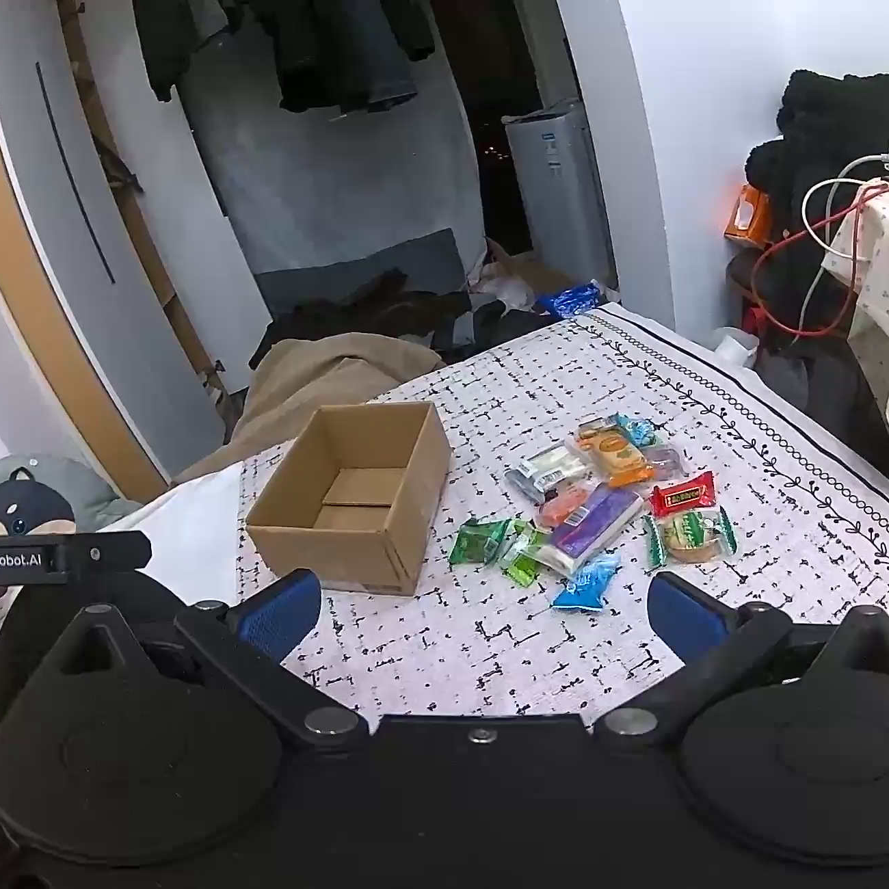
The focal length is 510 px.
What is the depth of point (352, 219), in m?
1.94
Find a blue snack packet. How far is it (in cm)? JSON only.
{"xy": [553, 303], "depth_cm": 143.8}
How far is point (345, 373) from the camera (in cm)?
101.9
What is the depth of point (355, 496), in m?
0.60
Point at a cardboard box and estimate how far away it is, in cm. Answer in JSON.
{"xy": [348, 505], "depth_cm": 58.9}
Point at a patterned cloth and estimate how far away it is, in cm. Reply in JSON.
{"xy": [830, 538], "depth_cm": 38.7}
